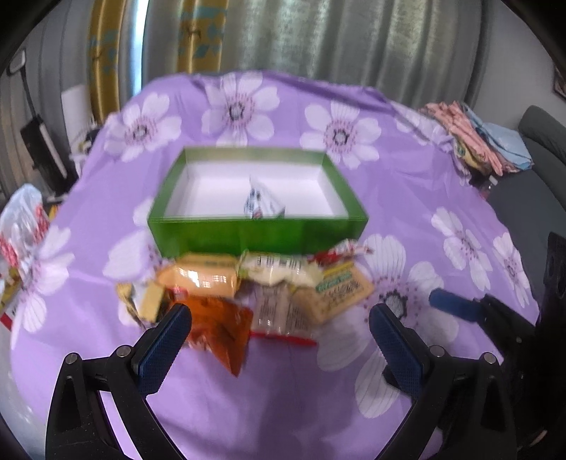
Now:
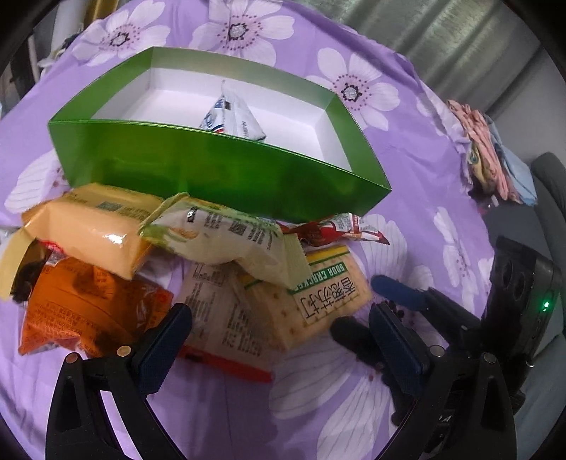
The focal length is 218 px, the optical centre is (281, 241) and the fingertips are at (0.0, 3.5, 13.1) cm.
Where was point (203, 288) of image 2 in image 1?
[270, 299]
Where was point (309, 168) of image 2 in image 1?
[315, 222]
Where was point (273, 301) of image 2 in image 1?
[309, 298]
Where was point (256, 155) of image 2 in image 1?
[282, 223]
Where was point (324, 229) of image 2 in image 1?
[329, 253]
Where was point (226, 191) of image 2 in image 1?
[270, 244]
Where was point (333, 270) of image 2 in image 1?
[343, 277]
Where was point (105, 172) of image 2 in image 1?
[192, 245]
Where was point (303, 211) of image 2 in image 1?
[319, 245]
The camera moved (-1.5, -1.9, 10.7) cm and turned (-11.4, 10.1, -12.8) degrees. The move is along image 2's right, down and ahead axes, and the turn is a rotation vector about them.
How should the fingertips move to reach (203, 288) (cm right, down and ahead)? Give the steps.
Match in image 1: (270, 299)
Lens distortion: small
Without the rotation = (270, 299) rotated by (11.4, -10.1, 12.8) degrees = (224, 247)
Disparity in y = 247 - 288 = -41 px
Pixels from centre = 247 - 241 = 6 px
Depth = (focal length × move down - pixels from centre × move ahead) / disparity = (218 × (-1.9) - 6 × 10.7) / (-41) = (-414.2 - 64.2) / (-41) = -478.4 / (-41) = 11.7 cm
Right of the camera ≈ -4.4 cm
Down from the camera ≈ 2.7 cm
Offset = (right, down, depth) - fingertips = (-4.4, 2.7, 11.7) - (0.0, 3.5, 13.1) = (-4.4, -0.8, -1.4) cm
Between the fingers? maybe
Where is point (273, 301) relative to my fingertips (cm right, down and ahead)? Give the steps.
Match in image 1: (309, 298)
Lens distortion: small
Without the rotation = (309, 298) rotated by (11.4, -10.1, 12.8) degrees = (262, 254)
Disparity in y = 254 - 301 = -47 px
Pixels from centre = 254 - 241 = 13 px
Depth = (focal length × move down - pixels from centre × move ahead) / disparity = (218 × (-1.9) - 13 × 10.7) / (-47) = (-414.2 - 139.1) / (-47) = -553.3 / (-47) = 11.8 cm
Right of the camera ≈ -0.4 cm
Down from the camera ≈ 3.4 cm
Offset = (right, down, depth) - fingertips = (-0.4, 3.4, 11.8) - (0.0, 3.5, 13.1) = (-0.4, -0.1, -1.3) cm
Between the fingers? yes
